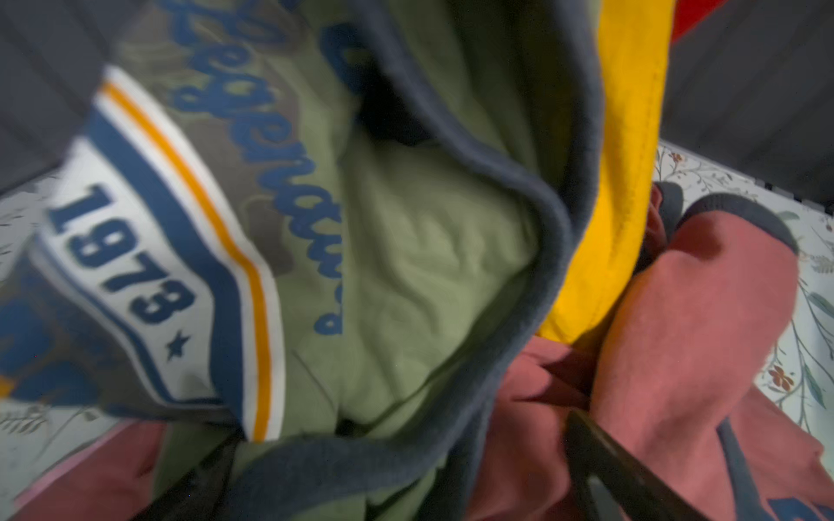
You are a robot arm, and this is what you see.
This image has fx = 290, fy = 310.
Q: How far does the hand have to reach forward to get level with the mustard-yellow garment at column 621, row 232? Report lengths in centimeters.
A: 4.6
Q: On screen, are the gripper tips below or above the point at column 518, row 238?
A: below
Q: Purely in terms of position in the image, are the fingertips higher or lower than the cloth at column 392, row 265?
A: lower
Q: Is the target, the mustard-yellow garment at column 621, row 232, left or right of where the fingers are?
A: right
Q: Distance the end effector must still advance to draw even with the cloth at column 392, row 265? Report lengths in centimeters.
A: 1.3
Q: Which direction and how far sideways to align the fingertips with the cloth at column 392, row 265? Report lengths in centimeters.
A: left: 0.6
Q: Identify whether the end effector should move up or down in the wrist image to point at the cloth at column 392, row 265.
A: up
